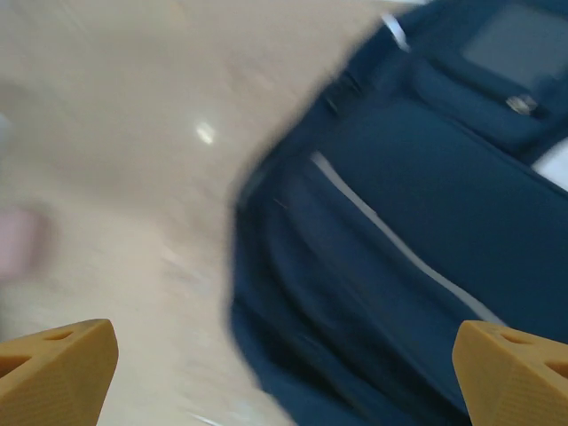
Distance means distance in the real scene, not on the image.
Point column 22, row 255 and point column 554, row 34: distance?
Roughly 52.5cm.
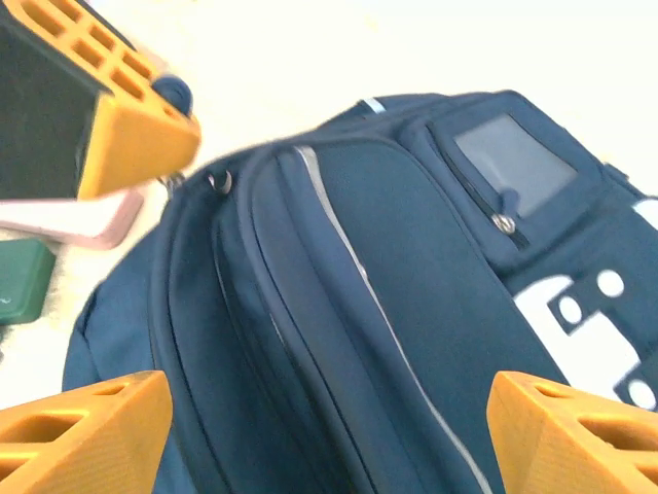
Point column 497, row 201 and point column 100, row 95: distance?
Roughly 26.0cm.
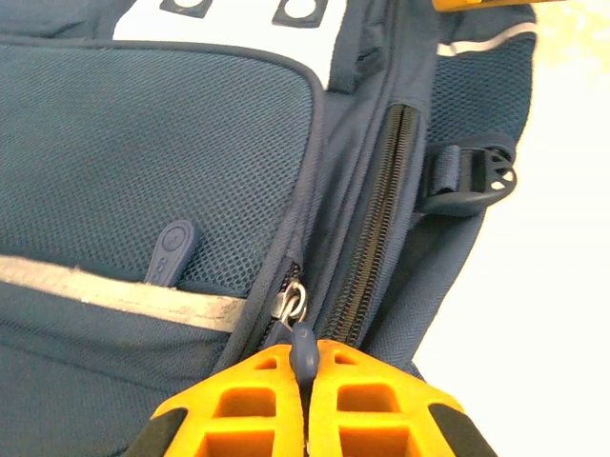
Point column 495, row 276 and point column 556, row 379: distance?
Roughly 6.2cm.
